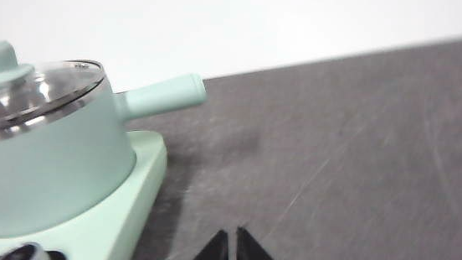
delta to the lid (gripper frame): 17.7 centimeters to the left, 0.4 centimeters up, 20.3 centimeters forward
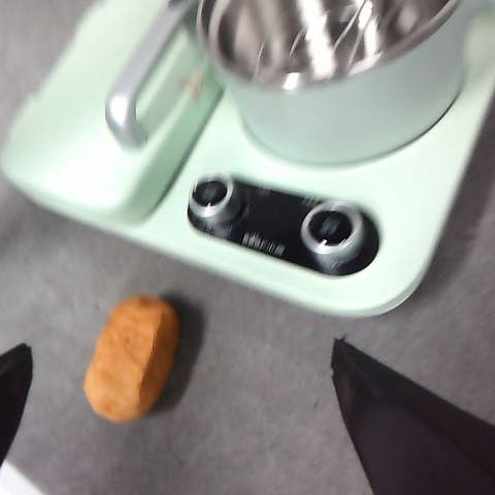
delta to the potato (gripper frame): 3.6 centimeters to the left, 11.9 centimeters down, 16.3 centimeters forward
